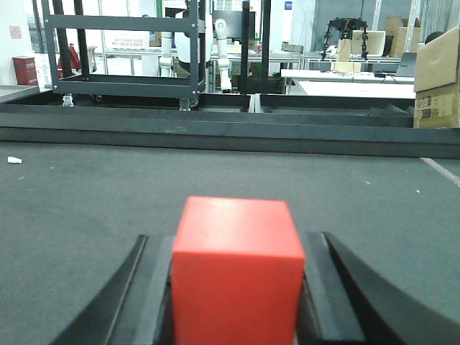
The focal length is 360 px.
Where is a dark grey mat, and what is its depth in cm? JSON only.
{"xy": [108, 195], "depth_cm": 69.1}
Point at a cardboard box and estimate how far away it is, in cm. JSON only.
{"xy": [437, 80], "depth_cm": 95.0}
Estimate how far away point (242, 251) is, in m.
0.09
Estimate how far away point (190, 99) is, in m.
1.66
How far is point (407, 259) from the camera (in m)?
0.52
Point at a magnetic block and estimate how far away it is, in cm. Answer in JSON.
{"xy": [237, 270], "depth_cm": 8.8}
